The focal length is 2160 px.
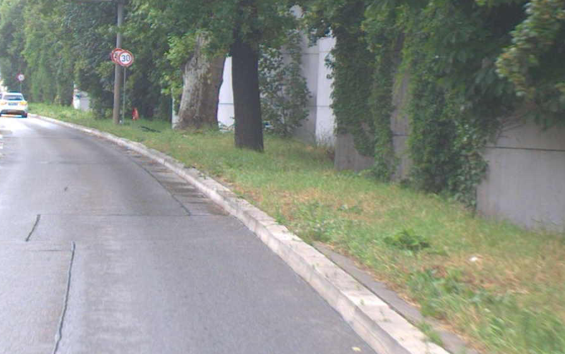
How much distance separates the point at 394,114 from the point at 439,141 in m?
9.66

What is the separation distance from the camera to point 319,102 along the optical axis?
63074 millimetres

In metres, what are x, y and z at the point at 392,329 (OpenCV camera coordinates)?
(0.66, 0.91, 13.06)

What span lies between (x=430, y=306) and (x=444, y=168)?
63.3 ft

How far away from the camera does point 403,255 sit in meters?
18.1

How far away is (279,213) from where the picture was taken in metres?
24.7

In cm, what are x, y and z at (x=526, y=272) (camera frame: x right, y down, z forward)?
(188, 73, 1682)

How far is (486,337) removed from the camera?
12542 millimetres

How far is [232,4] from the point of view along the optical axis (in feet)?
160

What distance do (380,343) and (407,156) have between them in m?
25.7

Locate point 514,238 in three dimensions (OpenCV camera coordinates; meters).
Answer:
(2.18, 0.57, 20.55)

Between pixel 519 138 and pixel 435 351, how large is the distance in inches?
540

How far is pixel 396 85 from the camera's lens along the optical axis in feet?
117

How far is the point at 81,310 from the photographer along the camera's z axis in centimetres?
1515

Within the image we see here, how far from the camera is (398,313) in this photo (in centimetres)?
1397

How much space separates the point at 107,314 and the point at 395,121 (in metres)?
28.7

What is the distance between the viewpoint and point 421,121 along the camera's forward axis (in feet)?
128

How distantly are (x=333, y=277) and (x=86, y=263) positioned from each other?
3.20 m
